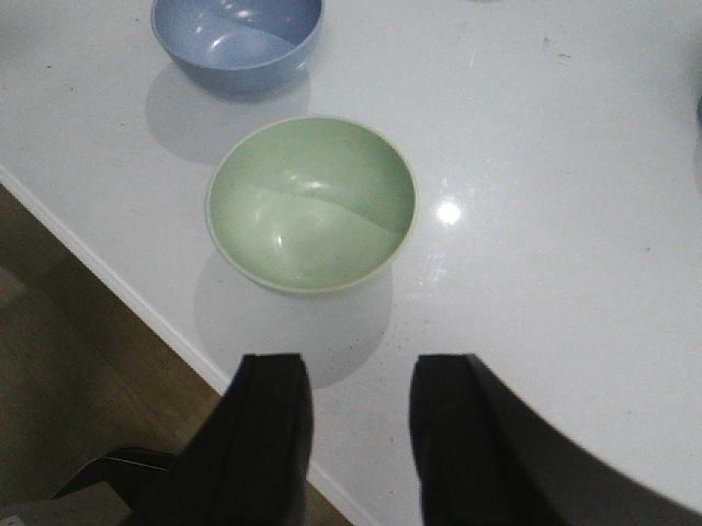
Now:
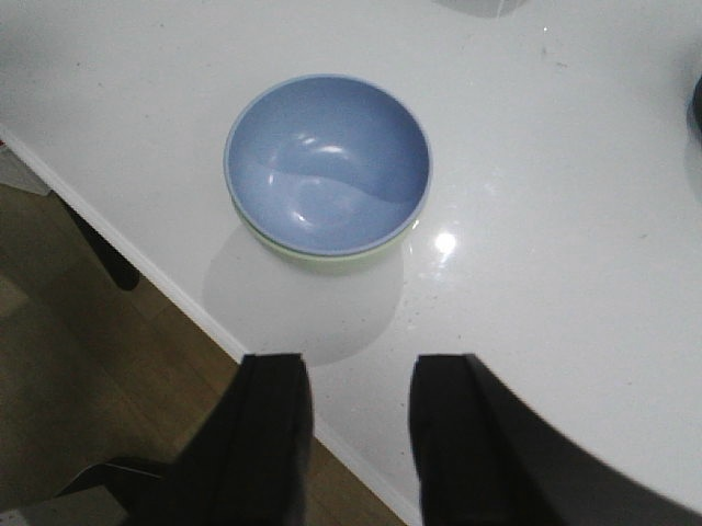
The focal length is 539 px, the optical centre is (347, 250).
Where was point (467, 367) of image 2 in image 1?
on the gripper
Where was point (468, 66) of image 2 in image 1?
[463, 62]
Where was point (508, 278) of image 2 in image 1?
[503, 299]
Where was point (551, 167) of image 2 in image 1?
[549, 174]
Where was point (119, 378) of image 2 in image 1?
[119, 367]
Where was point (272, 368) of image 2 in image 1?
on the gripper
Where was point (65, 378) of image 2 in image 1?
[66, 368]
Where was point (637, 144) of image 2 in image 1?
[642, 147]
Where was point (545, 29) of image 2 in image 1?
[547, 15]
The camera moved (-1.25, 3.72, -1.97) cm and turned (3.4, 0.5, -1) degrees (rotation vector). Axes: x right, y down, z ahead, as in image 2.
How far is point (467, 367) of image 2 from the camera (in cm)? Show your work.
In image 1: it moves with the camera, so can't triangulate
Estimated depth ~ 10.8 cm
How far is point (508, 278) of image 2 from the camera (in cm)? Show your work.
In image 1: (503, 299)
Lens distortion: small
Without the rotation = (503, 299) rotated by (-3.4, -0.5, 1) degrees = (498, 334)
Disparity in y = 334 - 278 = 56 px
Pixels from centre = 334 - 250 = 84 px
Depth = (focal length * move down - pixels from centre * move ahead) / disparity = (539 * 3.72 - 84 * (-1.97)) / 56 = (2005.08 - (-165.48)) / 56 = 2170.56 / 56 = 38.8 cm
